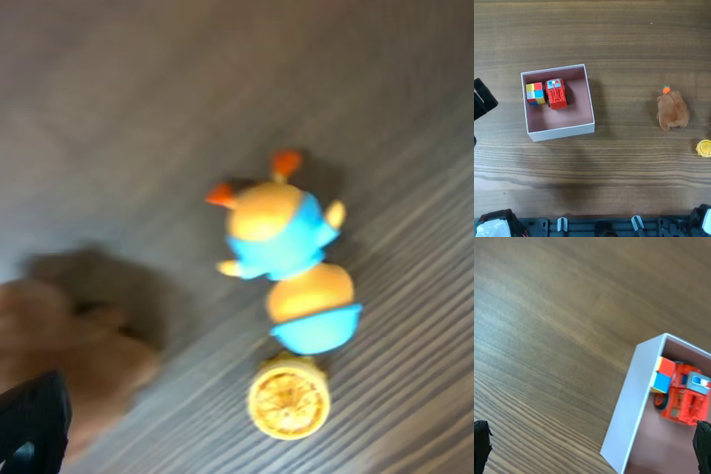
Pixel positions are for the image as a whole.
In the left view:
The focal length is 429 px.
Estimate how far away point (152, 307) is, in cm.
29.5
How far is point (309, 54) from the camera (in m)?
0.27
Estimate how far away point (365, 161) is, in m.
0.27
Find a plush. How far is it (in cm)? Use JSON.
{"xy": [64, 349], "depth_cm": 23.4}
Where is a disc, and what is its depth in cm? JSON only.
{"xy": [287, 403], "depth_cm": 27.2}
